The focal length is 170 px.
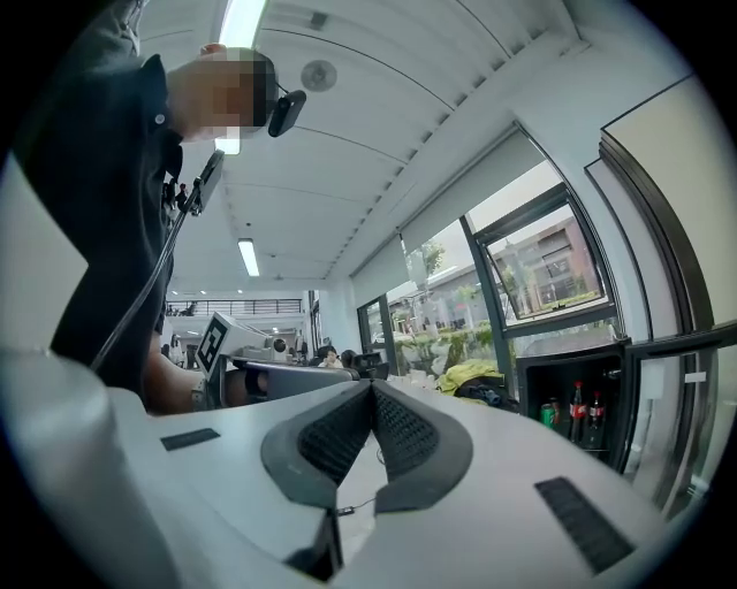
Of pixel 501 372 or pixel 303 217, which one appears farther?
pixel 303 217

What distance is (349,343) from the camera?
3.43 meters

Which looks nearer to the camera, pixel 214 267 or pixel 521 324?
pixel 521 324

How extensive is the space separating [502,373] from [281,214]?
3.02 m

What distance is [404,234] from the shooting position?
219.8cm

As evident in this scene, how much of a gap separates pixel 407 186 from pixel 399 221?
0.50 metres

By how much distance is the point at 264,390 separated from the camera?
0.15m

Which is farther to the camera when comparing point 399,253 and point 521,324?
point 399,253

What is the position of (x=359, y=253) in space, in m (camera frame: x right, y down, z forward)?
(-0.186, -0.701, 2.917)

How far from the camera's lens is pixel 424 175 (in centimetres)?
152.3

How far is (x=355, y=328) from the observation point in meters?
3.53

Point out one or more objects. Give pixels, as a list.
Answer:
- green can [551, 414]
- red label [580, 414]
- small black fridge [523, 390]

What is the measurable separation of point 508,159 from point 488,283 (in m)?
1.08

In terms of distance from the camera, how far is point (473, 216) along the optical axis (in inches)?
56.48

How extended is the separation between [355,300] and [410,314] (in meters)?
1.51

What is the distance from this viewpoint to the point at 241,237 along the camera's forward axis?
2275mm

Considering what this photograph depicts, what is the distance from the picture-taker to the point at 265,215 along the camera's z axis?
201.9 centimetres

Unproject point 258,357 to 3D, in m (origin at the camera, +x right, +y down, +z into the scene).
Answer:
(-0.137, 0.077, 0.185)
